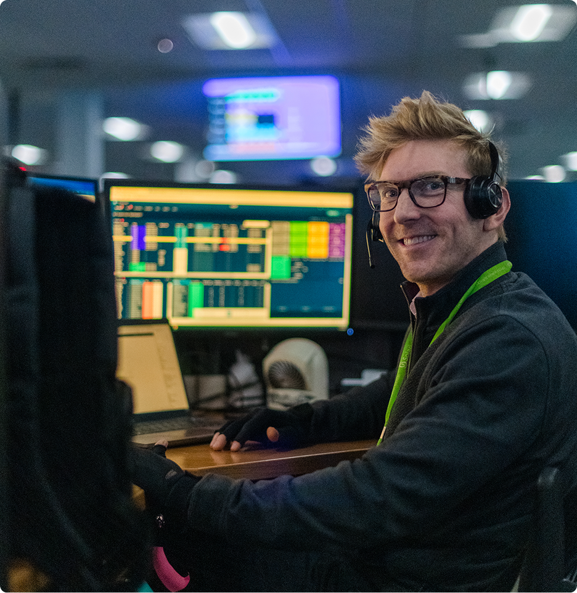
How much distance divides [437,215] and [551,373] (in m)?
0.37

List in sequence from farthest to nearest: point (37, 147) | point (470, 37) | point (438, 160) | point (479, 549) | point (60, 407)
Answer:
point (37, 147) → point (470, 37) → point (438, 160) → point (479, 549) → point (60, 407)

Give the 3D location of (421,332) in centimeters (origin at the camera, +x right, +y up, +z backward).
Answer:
(25, -7, -107)

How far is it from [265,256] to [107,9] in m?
3.30

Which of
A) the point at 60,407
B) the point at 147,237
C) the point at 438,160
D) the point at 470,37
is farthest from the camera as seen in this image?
the point at 470,37

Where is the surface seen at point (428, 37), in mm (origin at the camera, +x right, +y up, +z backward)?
(1111, 2054, -4488)

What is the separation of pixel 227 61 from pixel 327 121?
1.82 metres

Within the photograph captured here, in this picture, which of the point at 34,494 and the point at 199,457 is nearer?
the point at 34,494

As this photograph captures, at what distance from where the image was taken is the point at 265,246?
1.69 meters

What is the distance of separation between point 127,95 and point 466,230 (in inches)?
234

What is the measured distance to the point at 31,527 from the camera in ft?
1.99

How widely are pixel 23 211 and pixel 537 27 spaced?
4570 millimetres

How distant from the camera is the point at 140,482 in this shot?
0.95 metres

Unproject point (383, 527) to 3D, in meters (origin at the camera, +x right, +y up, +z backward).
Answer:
(0.13, -0.32, -0.79)

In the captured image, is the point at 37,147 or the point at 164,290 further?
the point at 37,147

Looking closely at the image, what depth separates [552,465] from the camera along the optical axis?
0.84 metres

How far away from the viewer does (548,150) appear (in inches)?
300

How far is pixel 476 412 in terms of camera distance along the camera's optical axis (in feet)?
2.53

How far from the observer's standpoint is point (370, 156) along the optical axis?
1209 mm

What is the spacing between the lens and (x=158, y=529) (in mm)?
1020

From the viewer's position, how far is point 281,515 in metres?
0.82

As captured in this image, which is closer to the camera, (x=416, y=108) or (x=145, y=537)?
(x=145, y=537)

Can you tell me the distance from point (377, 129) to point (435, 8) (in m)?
3.32
